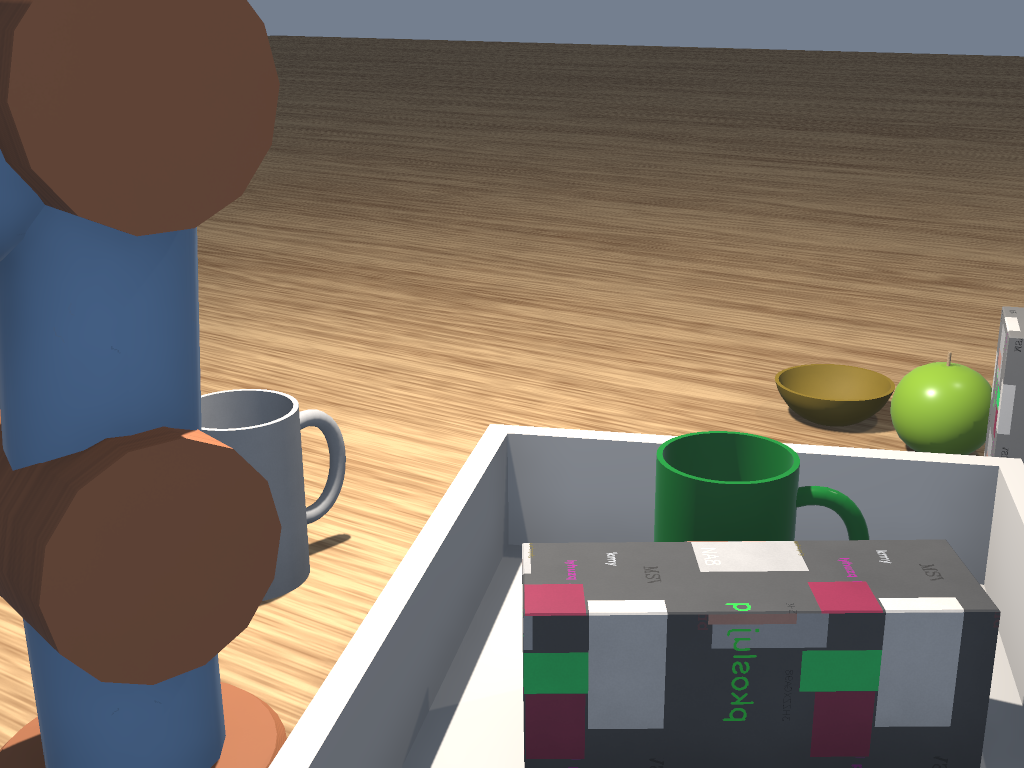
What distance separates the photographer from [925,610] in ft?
1.671

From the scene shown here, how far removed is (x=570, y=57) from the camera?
4773 mm

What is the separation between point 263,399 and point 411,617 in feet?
0.730

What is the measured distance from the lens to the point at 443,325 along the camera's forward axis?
1.216m

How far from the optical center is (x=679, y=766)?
533 mm

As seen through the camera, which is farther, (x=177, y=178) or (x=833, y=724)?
(x=833, y=724)

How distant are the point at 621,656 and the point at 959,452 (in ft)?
1.431

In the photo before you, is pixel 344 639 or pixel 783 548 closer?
pixel 783 548

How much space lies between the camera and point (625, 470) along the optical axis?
2.348 ft

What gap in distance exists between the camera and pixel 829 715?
52.5cm

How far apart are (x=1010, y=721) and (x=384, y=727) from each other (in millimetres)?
288

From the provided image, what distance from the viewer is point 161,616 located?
43.4 cm

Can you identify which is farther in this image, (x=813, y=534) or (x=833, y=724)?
(x=813, y=534)

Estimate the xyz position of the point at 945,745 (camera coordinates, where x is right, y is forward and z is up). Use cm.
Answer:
(18.6, 53.0, -15.5)

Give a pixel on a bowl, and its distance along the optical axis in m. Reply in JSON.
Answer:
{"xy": [834, 387], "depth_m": 0.986}

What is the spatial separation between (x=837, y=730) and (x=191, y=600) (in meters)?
0.277

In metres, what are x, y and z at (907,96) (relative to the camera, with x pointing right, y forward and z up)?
(1.046, 3.261, 0.760)

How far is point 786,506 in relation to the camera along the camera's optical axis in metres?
0.602
